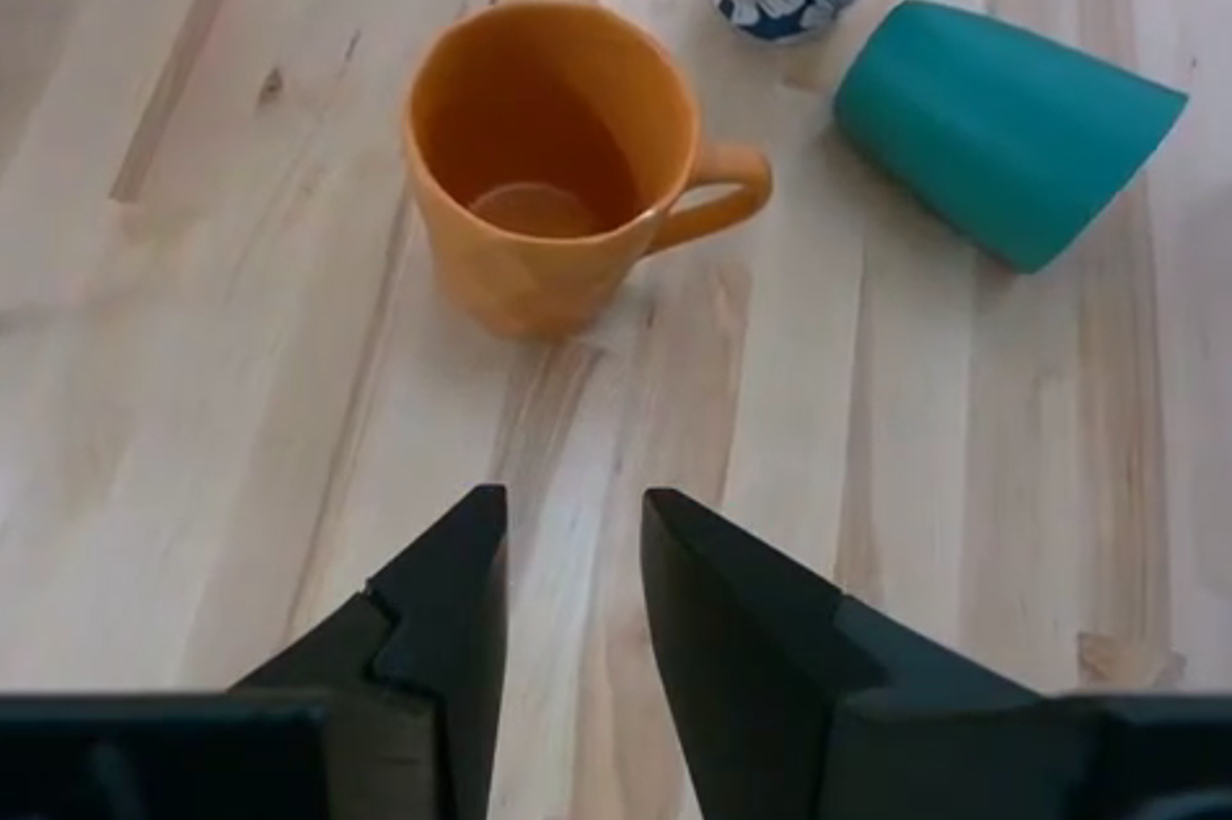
Operator: Which way, left or right, would the green cup located at (1015, 125) travel in the picture if someone kicked it straight away from the orange mug located at (560, 156)?
A. left
B. right
Robot: B
Operator: Trimming the picture from its right side, which would disappear sooner: the orange mug located at (560, 156) or the green cup located at (1015, 125)?
A. the orange mug
B. the green cup
Robot: B
